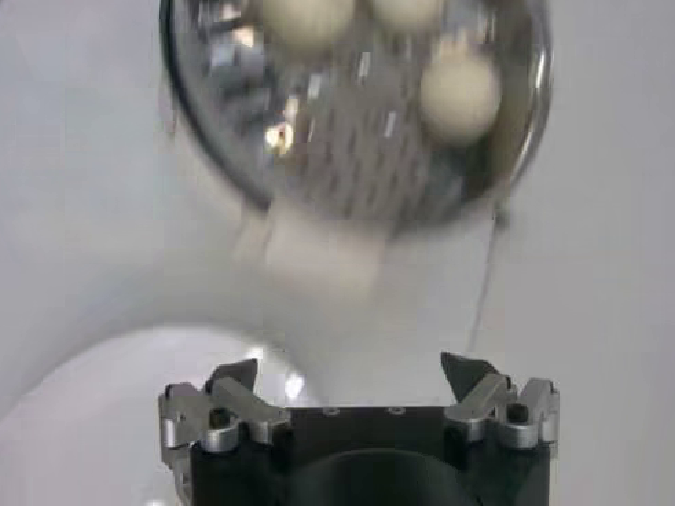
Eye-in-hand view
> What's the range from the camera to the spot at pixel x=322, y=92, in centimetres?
35.7 centimetres.
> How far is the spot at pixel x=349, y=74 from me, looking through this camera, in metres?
0.370 metres.
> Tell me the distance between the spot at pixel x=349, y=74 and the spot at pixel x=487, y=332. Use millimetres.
366 millimetres.
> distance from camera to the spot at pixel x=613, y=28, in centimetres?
57.1 centimetres.
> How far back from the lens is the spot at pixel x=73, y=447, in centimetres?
38.7 centimetres.
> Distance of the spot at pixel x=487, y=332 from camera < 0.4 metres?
Nope.
